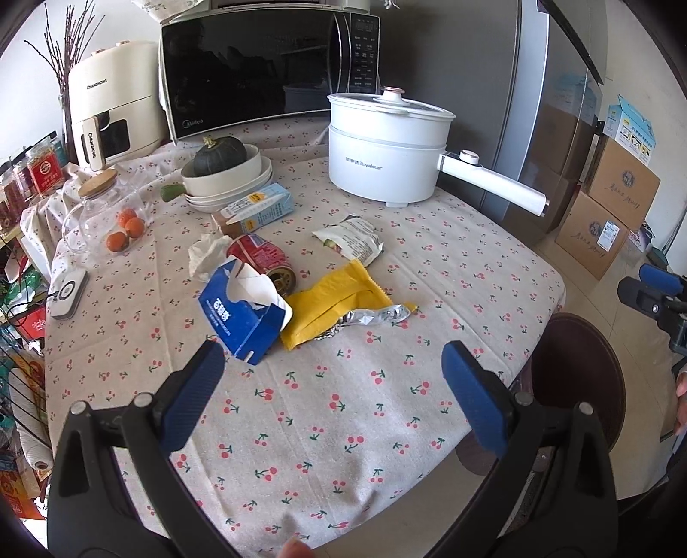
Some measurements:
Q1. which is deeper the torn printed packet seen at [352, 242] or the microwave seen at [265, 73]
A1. The microwave, I'd say.

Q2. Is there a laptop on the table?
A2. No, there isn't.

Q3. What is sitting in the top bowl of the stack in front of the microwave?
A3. It is a dark green squash.

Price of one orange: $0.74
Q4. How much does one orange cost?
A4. $0.74

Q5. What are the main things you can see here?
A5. There is a black microwave, a white electric pot, a cream air fryer, stacked bowls, a glass jar, a can, several food packets and some cardboard boxes.

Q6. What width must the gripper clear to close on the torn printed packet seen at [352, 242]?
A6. My estimate is 0.076 metres.

